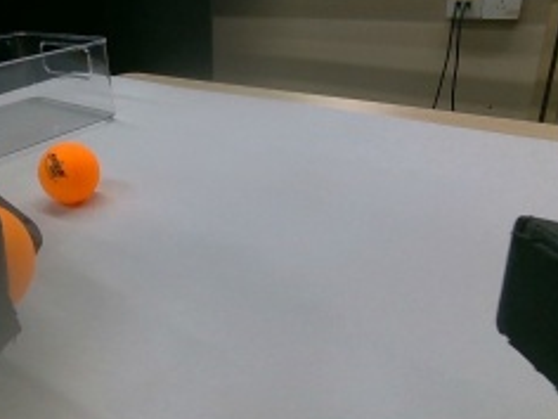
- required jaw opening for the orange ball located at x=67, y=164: 0.04 m
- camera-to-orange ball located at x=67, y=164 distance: 0.32 m
